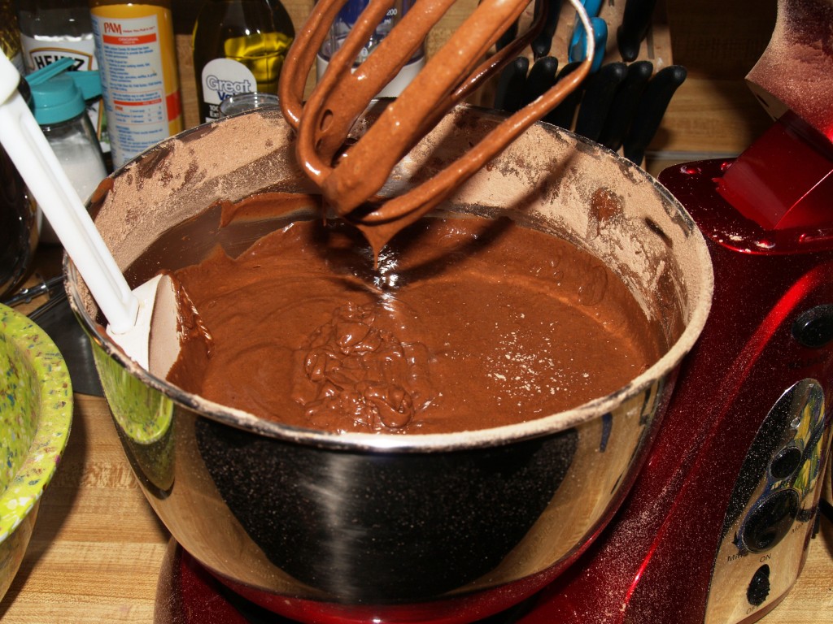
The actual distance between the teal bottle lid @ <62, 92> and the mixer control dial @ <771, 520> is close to 0.435 metres.
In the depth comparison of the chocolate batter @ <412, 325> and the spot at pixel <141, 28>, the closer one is the chocolate batter @ <412, 325>.
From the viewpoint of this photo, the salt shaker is 0.734 metres away.
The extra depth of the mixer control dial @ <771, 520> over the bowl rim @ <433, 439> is 0.141 metres.
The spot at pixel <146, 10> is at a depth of 0.718 metres.
